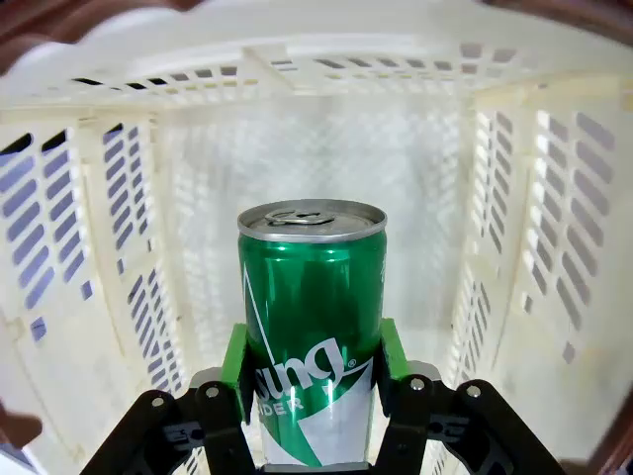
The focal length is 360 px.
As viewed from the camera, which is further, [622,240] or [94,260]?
[94,260]

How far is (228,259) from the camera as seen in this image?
27.6 cm

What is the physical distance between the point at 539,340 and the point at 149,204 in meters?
0.246

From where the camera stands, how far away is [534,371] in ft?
0.493

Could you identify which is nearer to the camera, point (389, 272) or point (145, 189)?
point (145, 189)

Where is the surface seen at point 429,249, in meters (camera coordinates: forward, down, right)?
(0.260, 0.005, 0.085)

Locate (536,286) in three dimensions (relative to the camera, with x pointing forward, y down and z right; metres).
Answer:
(0.154, 0.021, 0.109)

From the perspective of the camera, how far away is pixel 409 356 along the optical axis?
0.293 metres

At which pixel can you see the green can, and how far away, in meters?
[312,298], 0.109 meters

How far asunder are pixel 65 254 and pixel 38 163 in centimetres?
4.7

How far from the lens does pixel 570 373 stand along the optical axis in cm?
11.9

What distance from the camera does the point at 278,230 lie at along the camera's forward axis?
110 mm

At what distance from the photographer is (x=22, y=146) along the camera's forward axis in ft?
0.347

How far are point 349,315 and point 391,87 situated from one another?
5.95 inches

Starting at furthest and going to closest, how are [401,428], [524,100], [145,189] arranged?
[145,189]
[524,100]
[401,428]

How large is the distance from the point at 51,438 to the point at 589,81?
10.77 inches

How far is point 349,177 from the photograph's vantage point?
0.248 m

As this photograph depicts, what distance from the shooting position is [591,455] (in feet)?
0.299
